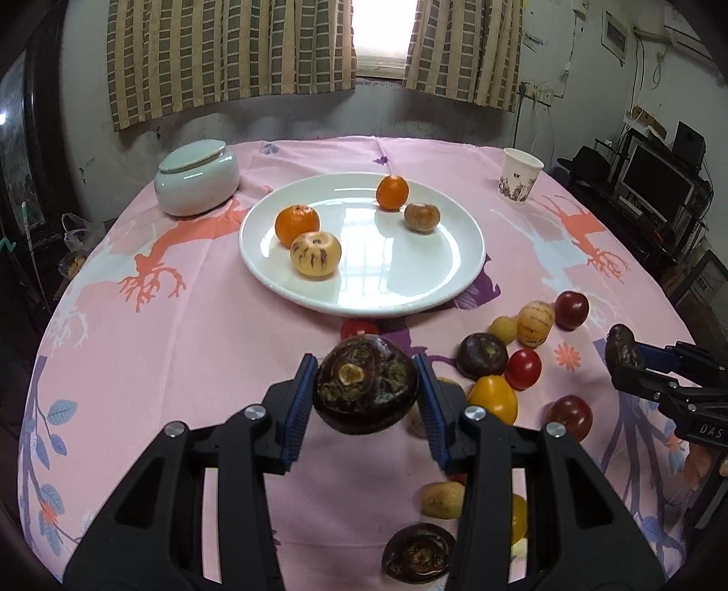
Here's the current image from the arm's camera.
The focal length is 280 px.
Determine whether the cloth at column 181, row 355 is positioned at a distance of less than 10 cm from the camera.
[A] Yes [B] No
[B] No
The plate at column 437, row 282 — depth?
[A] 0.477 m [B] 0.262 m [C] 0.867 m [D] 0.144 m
[B] 0.262 m
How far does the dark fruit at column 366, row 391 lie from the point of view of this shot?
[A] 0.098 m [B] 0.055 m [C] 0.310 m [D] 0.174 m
[A] 0.098 m
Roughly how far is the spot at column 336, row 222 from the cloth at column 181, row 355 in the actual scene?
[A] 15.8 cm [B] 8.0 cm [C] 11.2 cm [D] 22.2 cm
[D] 22.2 cm
